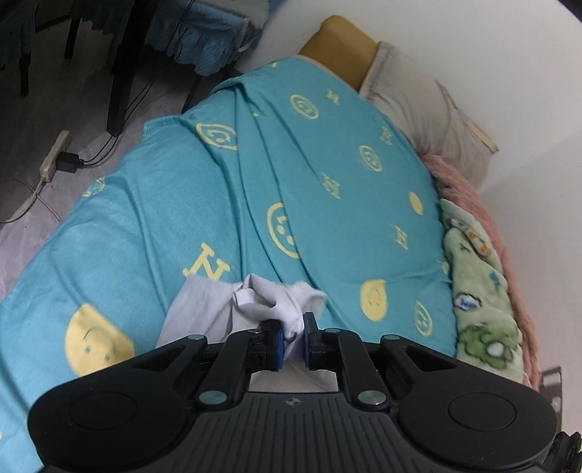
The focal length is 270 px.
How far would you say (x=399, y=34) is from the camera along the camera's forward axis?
2.442 feet

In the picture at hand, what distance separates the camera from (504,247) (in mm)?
736

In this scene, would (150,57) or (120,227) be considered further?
(150,57)

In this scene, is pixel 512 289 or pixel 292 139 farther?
pixel 512 289

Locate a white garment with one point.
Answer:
[262, 302]

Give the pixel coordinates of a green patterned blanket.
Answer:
[480, 302]

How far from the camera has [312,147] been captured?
48.6cm

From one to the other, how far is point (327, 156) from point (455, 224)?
0.47 metres

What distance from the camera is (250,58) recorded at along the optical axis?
0.98 m

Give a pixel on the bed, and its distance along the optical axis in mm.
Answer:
(327, 204), 442 mm

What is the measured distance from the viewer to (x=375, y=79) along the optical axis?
0.77 m

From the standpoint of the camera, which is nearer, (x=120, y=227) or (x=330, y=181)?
(x=120, y=227)

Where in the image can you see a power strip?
(55, 156)

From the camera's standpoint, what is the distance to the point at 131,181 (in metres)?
0.26

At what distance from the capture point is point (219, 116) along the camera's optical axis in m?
0.39

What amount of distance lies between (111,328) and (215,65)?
85.6cm

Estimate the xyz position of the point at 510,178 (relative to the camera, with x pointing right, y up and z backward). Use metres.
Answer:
(1.099, 0.388, -1.016)

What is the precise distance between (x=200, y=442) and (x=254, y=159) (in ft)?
1.25

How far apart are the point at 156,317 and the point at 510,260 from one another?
119.9 cm

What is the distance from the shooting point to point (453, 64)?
760 mm

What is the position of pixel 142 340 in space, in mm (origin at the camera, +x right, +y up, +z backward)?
(-136, -76, -207)

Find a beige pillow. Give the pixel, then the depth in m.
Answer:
(429, 109), 0.785 m
